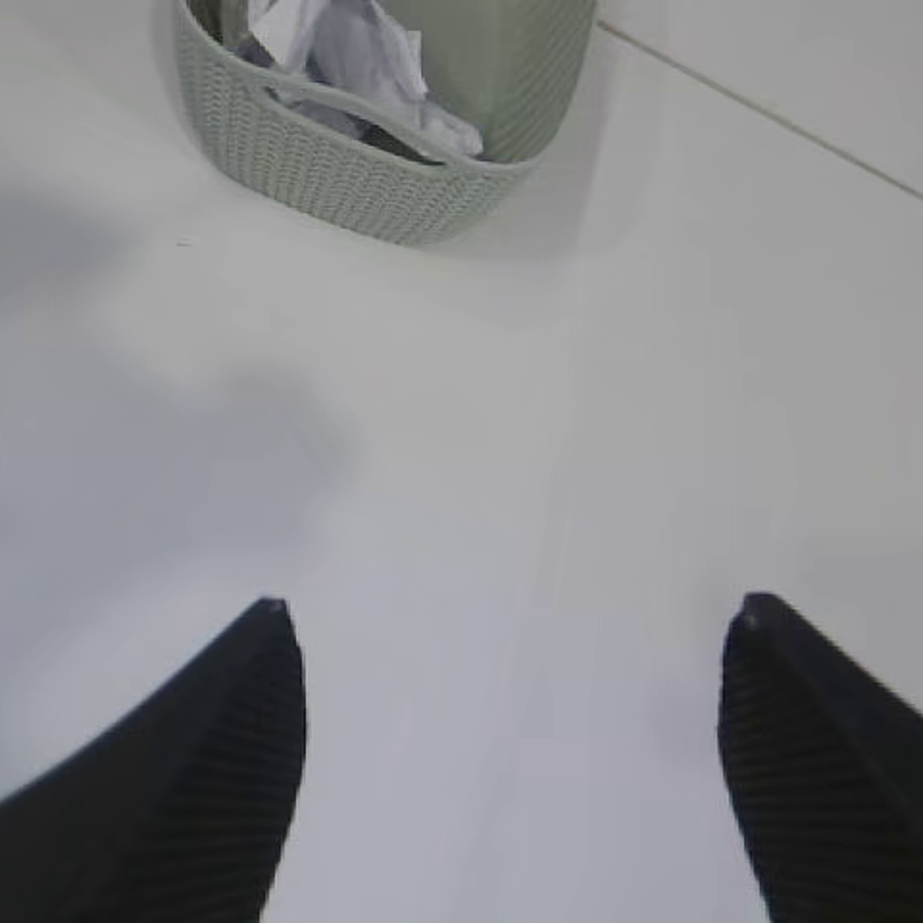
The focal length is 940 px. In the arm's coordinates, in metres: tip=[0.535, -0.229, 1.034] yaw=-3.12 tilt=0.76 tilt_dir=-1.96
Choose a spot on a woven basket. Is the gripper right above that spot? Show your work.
Woven basket: pixel (504, 58)
Going straight down, the gripper lands at: (256, 658)
Offset right in the image ≈ 0.109 m
Offset up in the image ≈ 0.293 m
Image right, in the arm's axes = (cos(yaw), sin(yaw)) = (cos(-3.12), sin(-3.12)) = (-1.000, -0.022)
Image up, in the arm's axes = (-sin(yaw), cos(yaw)) = (0.022, -1.000)
Move = offset right × image right + offset up × image up = 0.109 × (-1.000, -0.022) + 0.293 × (0.022, -1.000) = (-0.103, -0.295) m
Target = tip + move = (0.535, -0.229) + (-0.103, -0.295) = (0.432, -0.524) m
Distance to move = √((-0.103)² + (-0.295)²) = 0.312 m
Lined up (within 0.02 m)? 0.312 ≥ 0.02, so no
